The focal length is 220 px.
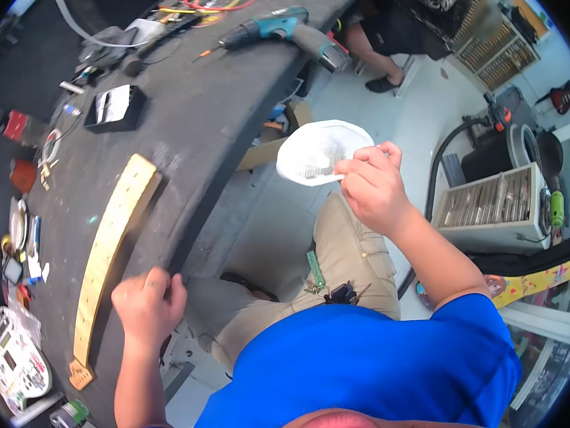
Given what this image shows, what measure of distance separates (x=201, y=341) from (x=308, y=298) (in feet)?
1.00

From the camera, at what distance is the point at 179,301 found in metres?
0.27

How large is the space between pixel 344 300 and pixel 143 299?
0.40 metres

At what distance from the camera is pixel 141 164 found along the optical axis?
261mm

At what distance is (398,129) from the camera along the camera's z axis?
1171 mm

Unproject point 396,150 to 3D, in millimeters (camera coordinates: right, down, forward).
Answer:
(161, -89, 274)

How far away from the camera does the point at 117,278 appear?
267 mm

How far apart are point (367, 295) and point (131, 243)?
48.4 centimetres

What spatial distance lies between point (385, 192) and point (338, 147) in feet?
0.48

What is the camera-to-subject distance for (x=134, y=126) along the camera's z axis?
0.30 meters

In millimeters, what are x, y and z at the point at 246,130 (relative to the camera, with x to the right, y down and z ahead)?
(-58, -129, 317)

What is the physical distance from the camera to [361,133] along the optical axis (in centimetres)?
29.1

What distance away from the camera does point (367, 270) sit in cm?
46.3

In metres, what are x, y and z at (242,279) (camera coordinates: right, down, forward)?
(-0.192, 0.297, 0.949)

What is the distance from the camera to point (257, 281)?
1.01m

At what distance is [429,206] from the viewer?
41.65 inches

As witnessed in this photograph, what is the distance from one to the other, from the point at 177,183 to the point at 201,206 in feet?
0.17

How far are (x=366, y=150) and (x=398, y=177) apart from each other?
6.1 cm
